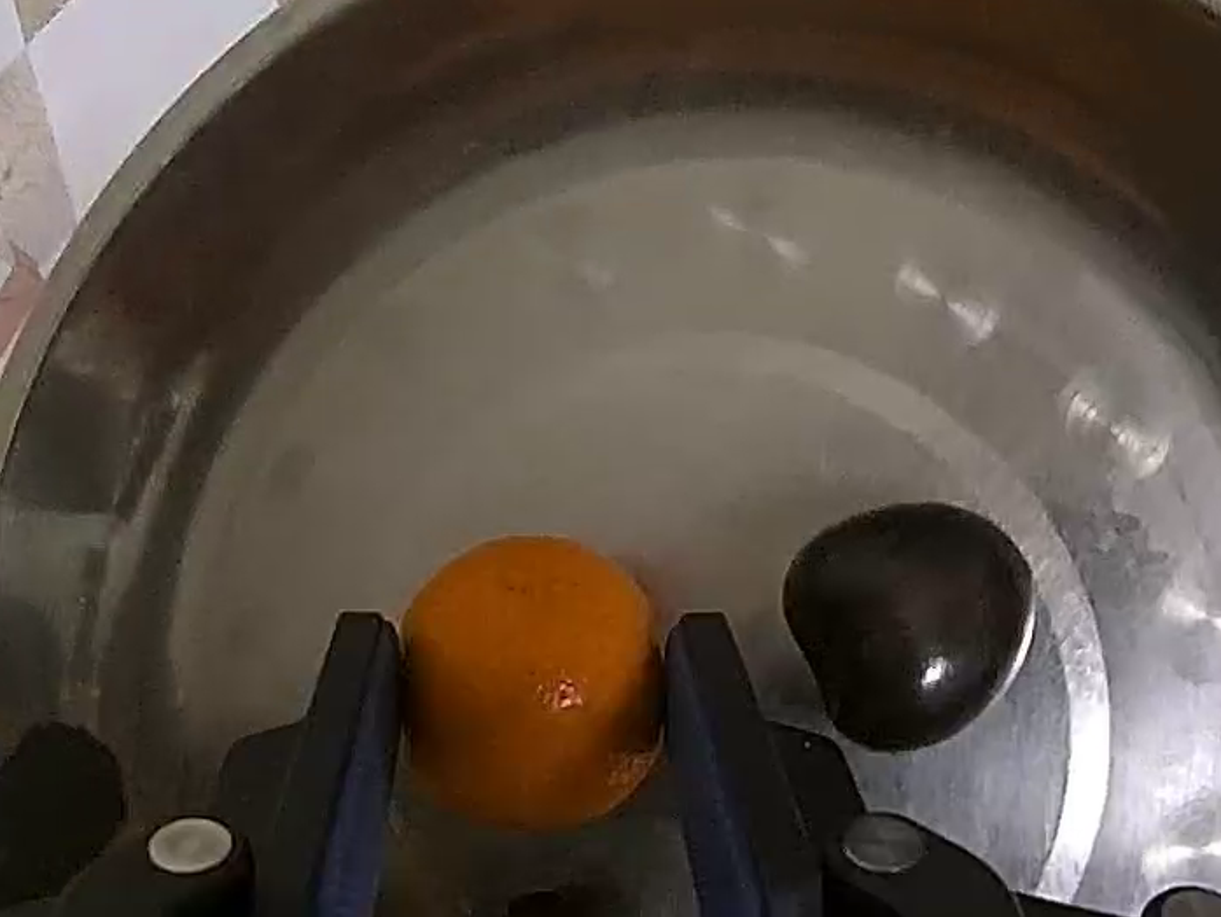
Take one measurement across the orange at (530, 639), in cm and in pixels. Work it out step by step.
Actual size ≈ 3.4 cm
Edges: (529, 537), (534, 828)
Apparent size = √((534 - 529)² + (828 - 537)²) = 291 px
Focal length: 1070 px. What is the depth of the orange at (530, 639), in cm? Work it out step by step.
Depth = focal length × actual size / apparent size = 1070 × 3.4 / 291 = 12.5 cm
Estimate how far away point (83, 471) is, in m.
0.167
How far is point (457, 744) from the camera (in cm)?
11.6
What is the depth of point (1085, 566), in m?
0.121
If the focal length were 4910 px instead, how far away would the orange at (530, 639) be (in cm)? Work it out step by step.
Depth = focal length × actual size / apparent size = 4910 × 3.4 / 291 = 57.4 cm
